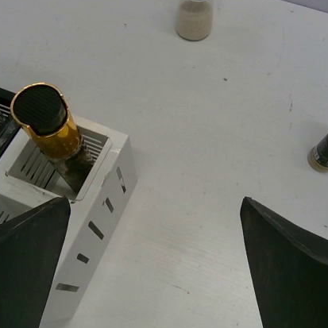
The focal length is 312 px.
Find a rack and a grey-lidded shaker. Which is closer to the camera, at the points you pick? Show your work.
Rack: pixel (99, 194), depth ≈ 29.8 cm
Grey-lidded shaker: pixel (194, 12), depth ≈ 49.0 cm
Comparison: 29.8 < 49.0
Answer: rack
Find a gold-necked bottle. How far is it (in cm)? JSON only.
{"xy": [46, 124], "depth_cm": 24.8}
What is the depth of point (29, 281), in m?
0.110
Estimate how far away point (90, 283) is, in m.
0.382
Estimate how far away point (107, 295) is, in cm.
37.7
